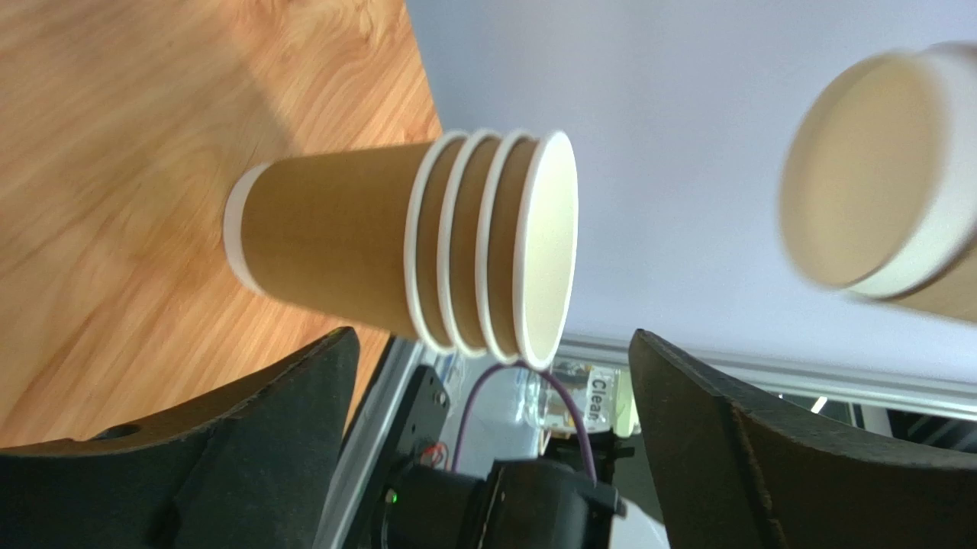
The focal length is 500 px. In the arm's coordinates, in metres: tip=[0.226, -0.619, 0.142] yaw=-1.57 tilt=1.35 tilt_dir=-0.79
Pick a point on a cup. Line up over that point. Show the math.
Cup: at (469, 170)
Going straight down, the gripper lands at: (183, 314)
Gap right in the picture ≈ 0.015 m
Gap up in the picture ≈ 0.053 m
Picture right, in the arm's axes = (cos(yaw), sin(yaw)) = (cos(-1.57), sin(-1.57)) = (0.001, -1.000)
Picture up, in the arm's axes = (-sin(yaw), cos(yaw)) = (1.000, 0.001)
Move = gap right · picture right + gap up · picture up = 0.015 · (0.001, -1.000) + 0.053 · (1.000, 0.001) = (0.053, -0.015) m
Goal = tip + move = (0.226, -0.619) + (0.053, -0.015) = (0.279, -0.634) m
Length of the move = √(0.053² + (-0.015)²) = 0.055 m
Lined up already (within 0.02 m)? 0.055 ≥ 0.02, so no
